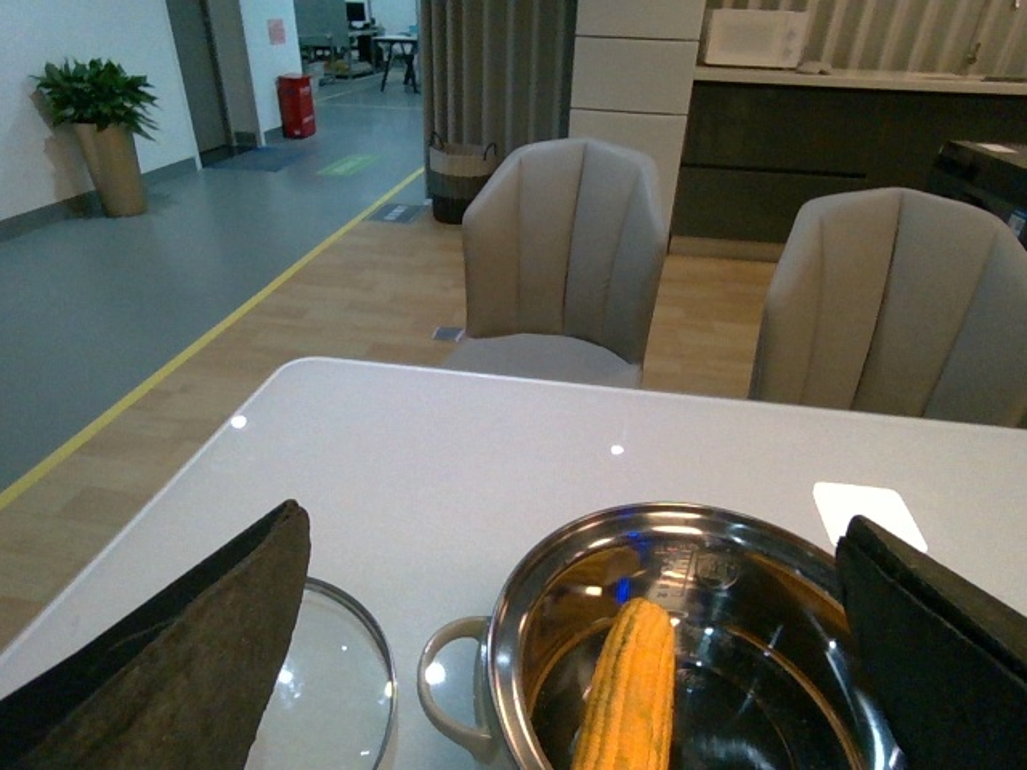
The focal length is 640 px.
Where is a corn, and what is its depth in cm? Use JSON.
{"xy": [629, 709], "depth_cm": 29.8}
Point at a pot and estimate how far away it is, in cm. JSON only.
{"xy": [772, 693], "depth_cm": 39.9}
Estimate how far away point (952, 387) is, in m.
1.157
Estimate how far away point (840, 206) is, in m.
1.117
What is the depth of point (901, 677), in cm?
8.6
